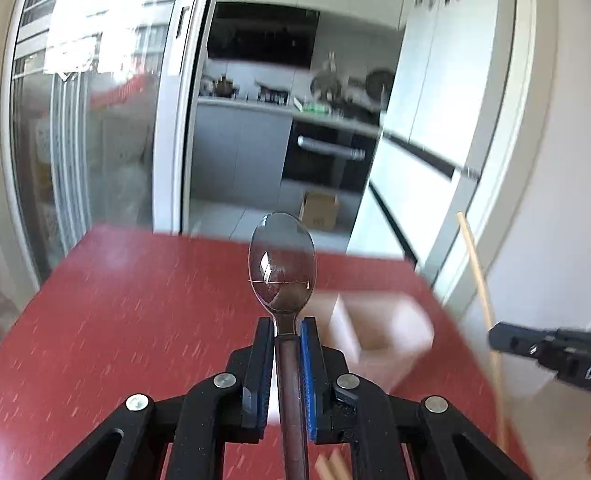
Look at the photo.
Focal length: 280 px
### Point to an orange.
No orange in view, so I can't say.

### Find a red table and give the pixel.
(x=123, y=329)

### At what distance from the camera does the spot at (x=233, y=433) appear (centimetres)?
~6.3 cm.

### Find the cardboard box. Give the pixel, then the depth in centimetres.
(x=319, y=210), 190.8 cm

